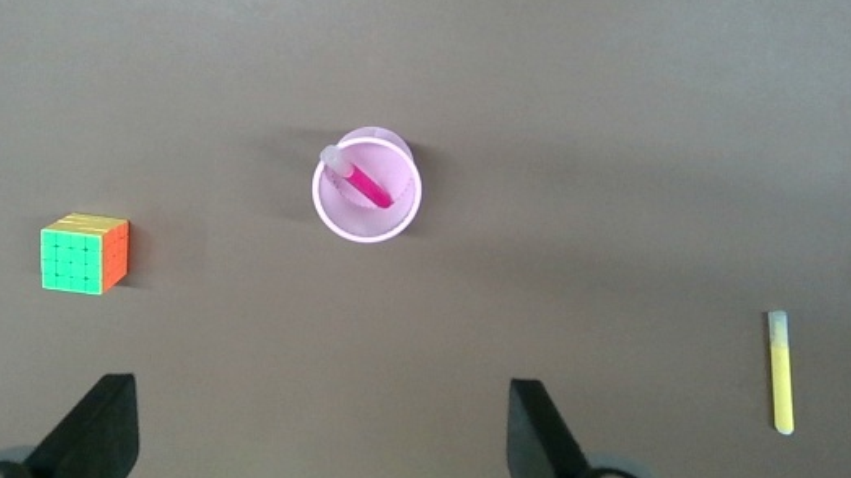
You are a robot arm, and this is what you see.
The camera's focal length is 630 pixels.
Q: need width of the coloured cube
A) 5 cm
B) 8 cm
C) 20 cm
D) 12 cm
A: B
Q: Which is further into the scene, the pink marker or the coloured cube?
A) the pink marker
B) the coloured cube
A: B
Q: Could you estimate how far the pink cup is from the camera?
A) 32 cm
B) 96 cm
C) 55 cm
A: C
